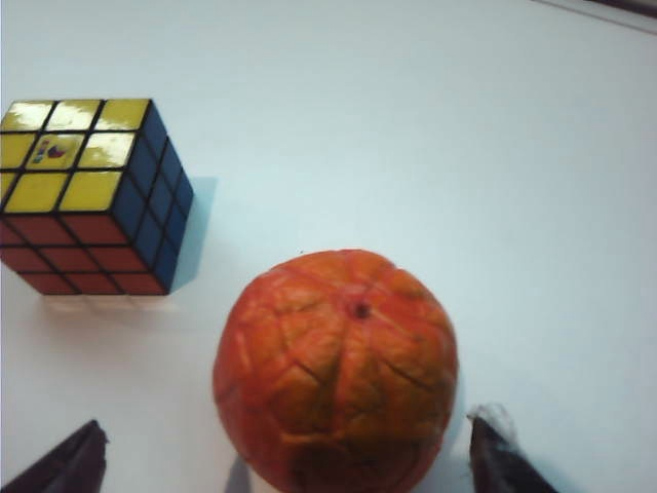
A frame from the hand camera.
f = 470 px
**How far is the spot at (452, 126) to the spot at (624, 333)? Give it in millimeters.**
129

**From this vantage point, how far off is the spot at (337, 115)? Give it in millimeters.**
260

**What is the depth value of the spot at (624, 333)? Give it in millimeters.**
183

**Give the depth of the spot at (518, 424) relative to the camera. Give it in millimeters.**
166

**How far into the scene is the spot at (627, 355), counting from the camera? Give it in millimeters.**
178

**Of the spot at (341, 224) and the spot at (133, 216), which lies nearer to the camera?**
spot at (133, 216)

